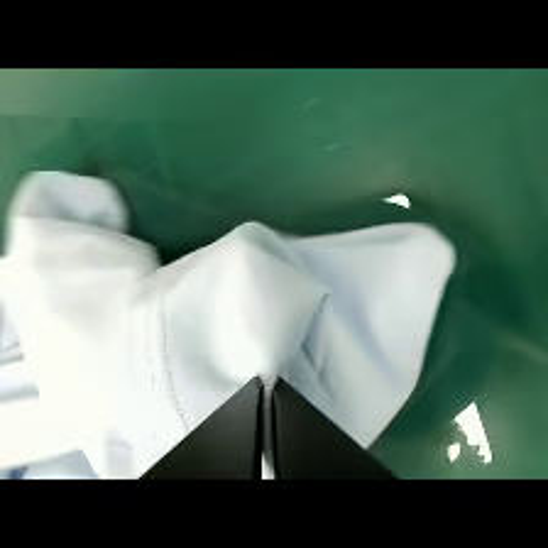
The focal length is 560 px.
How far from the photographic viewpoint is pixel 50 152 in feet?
1.078

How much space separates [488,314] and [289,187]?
0.100 metres

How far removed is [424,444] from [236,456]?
142mm

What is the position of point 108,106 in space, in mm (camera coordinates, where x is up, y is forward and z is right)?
(105, 298, -69)

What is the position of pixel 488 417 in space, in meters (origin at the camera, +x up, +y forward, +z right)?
(-0.046, 0.231, 0.103)

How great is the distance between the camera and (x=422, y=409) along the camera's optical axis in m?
0.247

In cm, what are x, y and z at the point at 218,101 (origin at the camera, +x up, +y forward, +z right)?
(9.5, 26.4, -0.9)

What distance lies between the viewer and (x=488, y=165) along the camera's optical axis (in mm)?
209

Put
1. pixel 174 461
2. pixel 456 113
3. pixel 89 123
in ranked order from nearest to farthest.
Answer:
1. pixel 174 461
2. pixel 456 113
3. pixel 89 123

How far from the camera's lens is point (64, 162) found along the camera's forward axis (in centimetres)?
32.4

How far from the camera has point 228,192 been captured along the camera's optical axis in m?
0.271

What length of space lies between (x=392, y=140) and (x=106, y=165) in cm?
15.9

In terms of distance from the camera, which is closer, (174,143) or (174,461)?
(174,461)

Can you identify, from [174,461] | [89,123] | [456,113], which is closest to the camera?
[174,461]

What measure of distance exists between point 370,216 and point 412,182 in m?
0.022

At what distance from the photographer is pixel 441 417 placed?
24.2 centimetres

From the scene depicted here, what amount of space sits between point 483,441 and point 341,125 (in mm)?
145

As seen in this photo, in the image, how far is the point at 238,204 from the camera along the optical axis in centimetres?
27.0

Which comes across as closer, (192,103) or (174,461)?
(174,461)

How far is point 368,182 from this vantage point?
23.5cm

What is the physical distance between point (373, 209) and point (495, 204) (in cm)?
4.7

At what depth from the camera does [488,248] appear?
0.215 metres

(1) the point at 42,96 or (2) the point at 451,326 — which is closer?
(2) the point at 451,326
